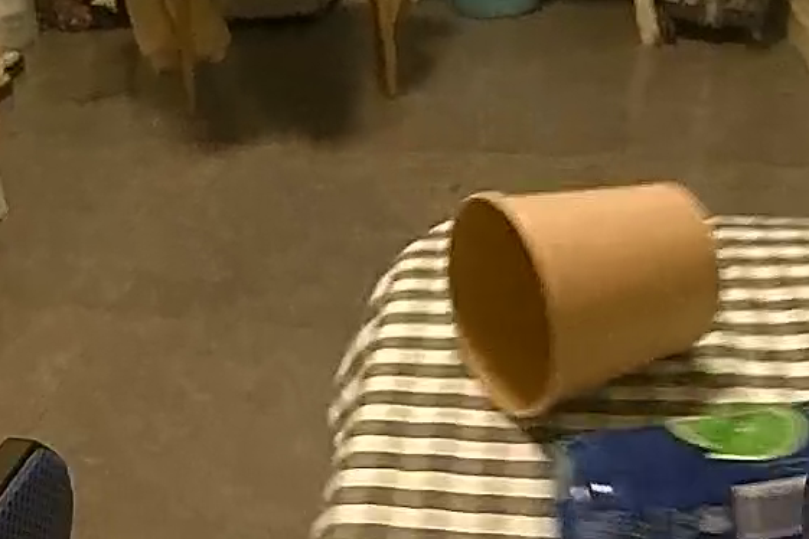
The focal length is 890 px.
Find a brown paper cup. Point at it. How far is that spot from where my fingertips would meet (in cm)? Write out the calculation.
Where the fingertips would meet: at (433, 429), depth ≈ 13.1 cm
Brown paper cup: at (581, 293), depth ≈ 30.8 cm
Ahead = object depth - fingertip depth = 30.8 - 13.1 = 17.7 cm
Right of the fingertips ≈ 5.2 cm
Down from the fingertips ≈ -0.1 cm
Distance = √(ahead² + right² + down²) = √(17.7² + 5.2² + (-0.1)²) = 18.4 cm
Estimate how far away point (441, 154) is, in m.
1.724
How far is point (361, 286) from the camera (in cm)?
132.9
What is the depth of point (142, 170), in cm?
169.7
